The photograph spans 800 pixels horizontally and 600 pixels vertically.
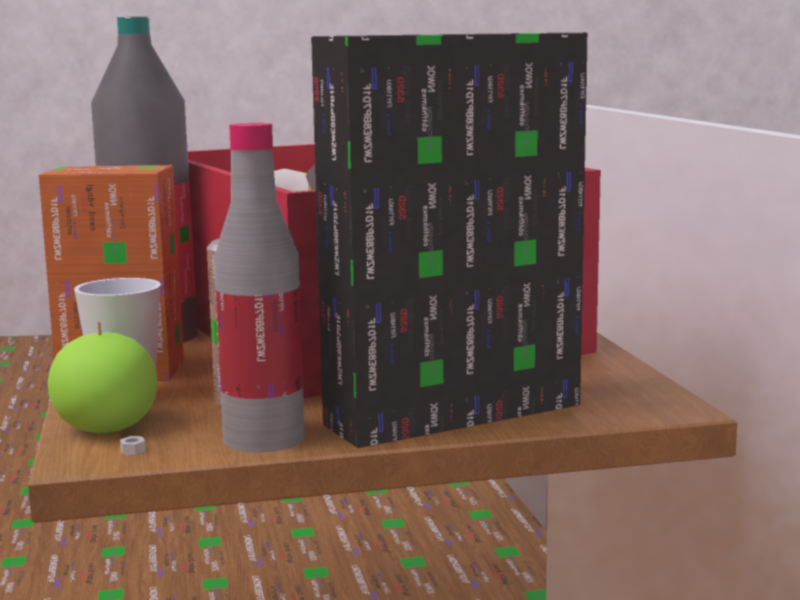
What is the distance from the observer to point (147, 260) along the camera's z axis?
0.99m

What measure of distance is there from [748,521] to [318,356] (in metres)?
0.54

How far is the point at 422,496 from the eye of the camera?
96.82 inches

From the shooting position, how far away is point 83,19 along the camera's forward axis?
11.969ft

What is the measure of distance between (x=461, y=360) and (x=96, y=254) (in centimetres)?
33.7

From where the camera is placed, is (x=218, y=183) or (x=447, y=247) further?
(x=218, y=183)

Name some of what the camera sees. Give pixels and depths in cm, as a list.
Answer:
- box (112,244): 98.9 cm
- bottle (258,305): 81.3 cm

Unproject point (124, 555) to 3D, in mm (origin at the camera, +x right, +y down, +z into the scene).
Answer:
(-519, 481, 2198)

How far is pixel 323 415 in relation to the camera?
0.89m

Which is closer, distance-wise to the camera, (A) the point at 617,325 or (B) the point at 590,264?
(B) the point at 590,264

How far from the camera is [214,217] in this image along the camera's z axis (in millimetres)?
1104

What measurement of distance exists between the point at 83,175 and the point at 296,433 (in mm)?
304

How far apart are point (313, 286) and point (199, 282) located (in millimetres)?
264

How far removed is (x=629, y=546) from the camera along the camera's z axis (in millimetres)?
1553

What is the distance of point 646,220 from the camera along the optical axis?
143.6 cm

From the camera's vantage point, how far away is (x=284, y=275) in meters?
0.82

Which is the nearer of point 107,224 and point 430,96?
point 430,96

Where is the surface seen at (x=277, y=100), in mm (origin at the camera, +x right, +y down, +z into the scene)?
(-391, -637, 3726)
